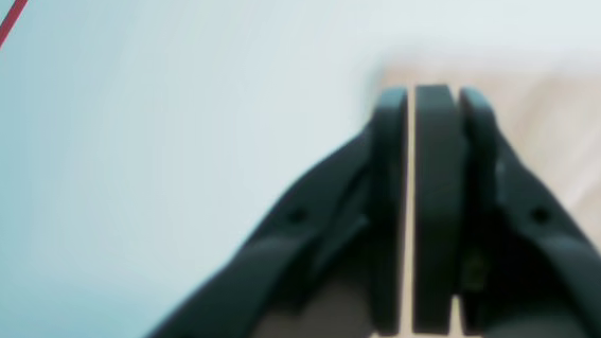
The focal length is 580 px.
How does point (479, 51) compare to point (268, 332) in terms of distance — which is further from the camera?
point (479, 51)

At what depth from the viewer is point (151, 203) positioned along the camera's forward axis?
33.4cm

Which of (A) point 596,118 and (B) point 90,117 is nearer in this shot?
(A) point 596,118

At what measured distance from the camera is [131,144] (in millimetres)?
359

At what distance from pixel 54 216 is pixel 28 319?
2.24 inches

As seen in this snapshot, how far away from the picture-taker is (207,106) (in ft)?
1.158

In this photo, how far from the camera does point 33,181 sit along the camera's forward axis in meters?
0.370

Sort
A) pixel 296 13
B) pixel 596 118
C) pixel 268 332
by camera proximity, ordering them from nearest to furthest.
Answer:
pixel 268 332, pixel 596 118, pixel 296 13

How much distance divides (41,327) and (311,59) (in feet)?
0.638

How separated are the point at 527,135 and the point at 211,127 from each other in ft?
0.578

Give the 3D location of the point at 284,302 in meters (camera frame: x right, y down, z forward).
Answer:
(-0.002, 0.017, 0.075)

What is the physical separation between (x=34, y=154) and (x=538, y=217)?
13.88 inches

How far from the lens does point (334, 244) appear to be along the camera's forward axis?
8.4 centimetres

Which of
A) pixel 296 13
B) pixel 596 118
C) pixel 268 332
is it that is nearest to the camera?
pixel 268 332

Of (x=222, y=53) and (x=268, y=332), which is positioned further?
(x=222, y=53)

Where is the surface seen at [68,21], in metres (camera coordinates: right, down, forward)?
(-0.153, -0.100, 0.432)

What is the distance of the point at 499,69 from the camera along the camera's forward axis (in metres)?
0.287

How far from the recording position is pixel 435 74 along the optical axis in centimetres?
30.0

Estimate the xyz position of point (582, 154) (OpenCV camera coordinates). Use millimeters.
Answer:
(132, -7, 252)

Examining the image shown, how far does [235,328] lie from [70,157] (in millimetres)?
326

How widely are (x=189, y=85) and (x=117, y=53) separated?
6.5 centimetres

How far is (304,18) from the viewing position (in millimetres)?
356

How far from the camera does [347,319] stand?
0.094 metres
